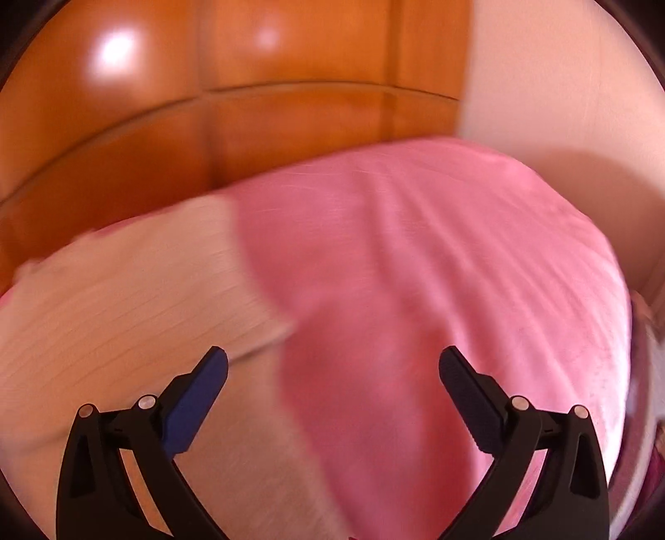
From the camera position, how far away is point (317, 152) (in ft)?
1.541

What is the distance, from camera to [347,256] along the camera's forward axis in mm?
230

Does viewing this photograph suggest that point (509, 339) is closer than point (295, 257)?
Yes

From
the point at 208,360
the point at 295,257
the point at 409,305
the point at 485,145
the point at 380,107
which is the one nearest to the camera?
the point at 208,360

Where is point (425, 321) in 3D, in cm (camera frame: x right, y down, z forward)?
(7.0, 3.1, 18.0)

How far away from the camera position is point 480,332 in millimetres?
172

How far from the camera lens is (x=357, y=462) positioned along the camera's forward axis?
11.6 cm

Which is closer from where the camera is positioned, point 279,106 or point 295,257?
point 295,257

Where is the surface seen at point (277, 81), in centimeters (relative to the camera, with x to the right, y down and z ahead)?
(-8.7, -32.3, 32.3)

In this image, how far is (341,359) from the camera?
16.4cm

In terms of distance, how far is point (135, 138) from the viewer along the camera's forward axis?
0.246m

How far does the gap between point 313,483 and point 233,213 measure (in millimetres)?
261

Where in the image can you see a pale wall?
[560, 83]

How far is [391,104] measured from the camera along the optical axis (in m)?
0.482

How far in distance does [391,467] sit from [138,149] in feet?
1.485

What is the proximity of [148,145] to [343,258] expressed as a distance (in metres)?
0.330

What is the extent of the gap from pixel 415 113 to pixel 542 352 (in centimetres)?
62.2

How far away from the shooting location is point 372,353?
0.166m
